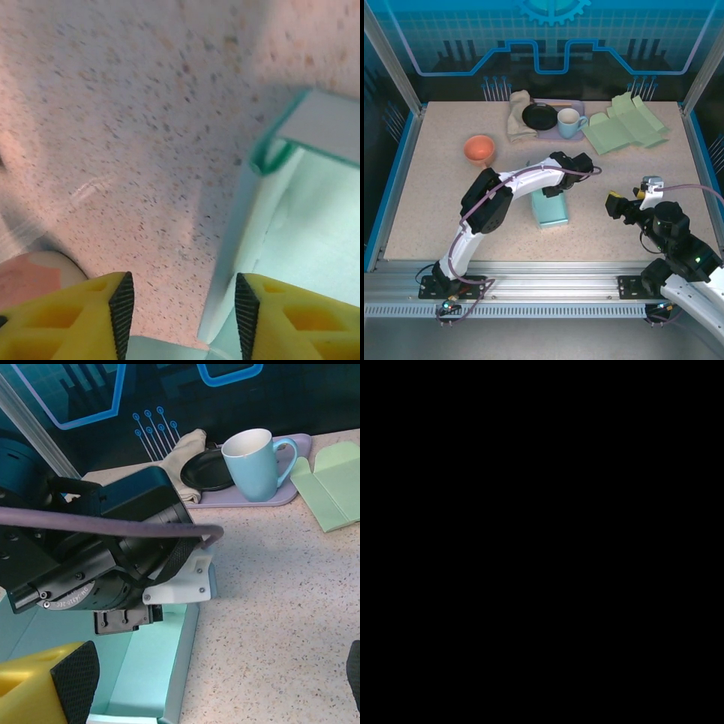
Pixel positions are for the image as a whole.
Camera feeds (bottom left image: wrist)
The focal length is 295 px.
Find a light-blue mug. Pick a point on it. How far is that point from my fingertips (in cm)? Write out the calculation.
Where the fingertips would meet: pixel (223, 656), depth ≈ 9.3 cm
Light-blue mug: pixel (250, 459), depth ≈ 44.5 cm
Ahead = object depth − fingertip depth = 44.5 − 9.3 = 35.2 cm
Right of the fingertips ≈ 4.7 cm
Down from the fingertips ≈ -16.7 cm
Total distance = √(ahead² + right² + down²) = √(35.2² + 4.7² + (-16.7)²) = 39.2 cm
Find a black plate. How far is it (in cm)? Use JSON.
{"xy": [209, 473], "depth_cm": 61.4}
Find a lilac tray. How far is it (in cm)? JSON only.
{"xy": [277, 496], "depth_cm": 51.1}
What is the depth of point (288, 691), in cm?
29.9
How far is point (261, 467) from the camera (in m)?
0.459
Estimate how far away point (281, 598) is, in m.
0.376
